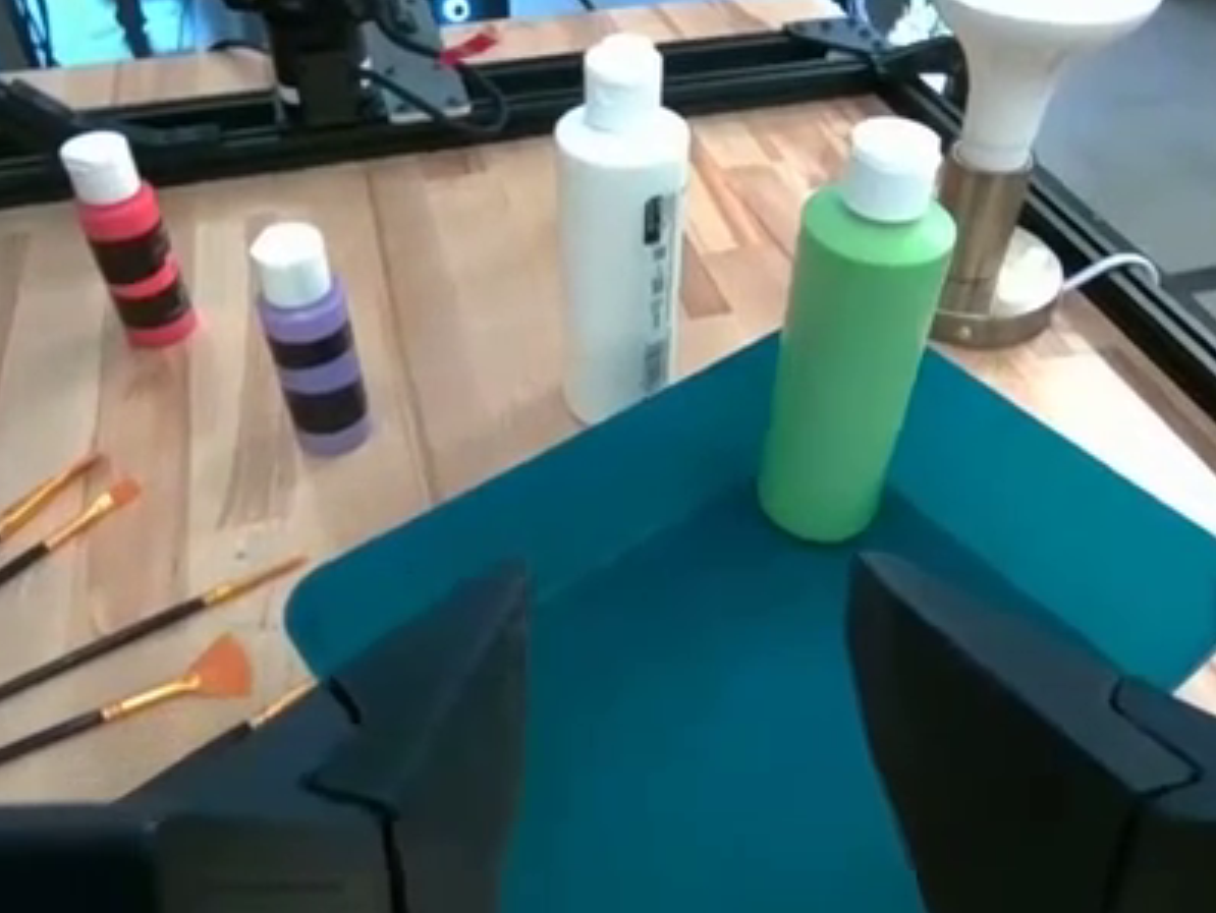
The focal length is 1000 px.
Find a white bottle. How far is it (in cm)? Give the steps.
Position in the image: (618, 135)
Endpoints: (560, 229), (682, 229)
Size in pixels = 682 - 560 = 122 px
Real size ~ 4.6 cm
Depth = focal length * real size / size in pixels = 1000 * 4.6 / 122 = 37.7 cm
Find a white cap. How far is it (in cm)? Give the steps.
Position in the image: (899, 151)
Endpoints: (879, 221), (904, 120)
Size in pixels = sqrt((904 - 879)**2 + (221 - 120)**2) = 104 px
Real size ~ 3.2 cm
Depth = focal length * real size / size in pixels = 1000 * 3.2 / 104 = 30.8 cm
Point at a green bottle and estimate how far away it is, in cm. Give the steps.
Position in the image: (878, 230)
Endpoints: (789, 312), (925, 347)
Size in pixels = sqrt((925 - 789)**2 + (347 - 312)**2) = 140 px
Real size ~ 4.7 cm
Depth = focal length * real size / size in pixels = 1000 * 4.7 / 140 = 33.6 cm
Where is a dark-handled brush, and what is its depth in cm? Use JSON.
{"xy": [111, 642], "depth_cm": 35.8}
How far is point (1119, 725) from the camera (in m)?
0.067
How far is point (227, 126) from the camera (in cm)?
61.1
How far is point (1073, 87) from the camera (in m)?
2.571
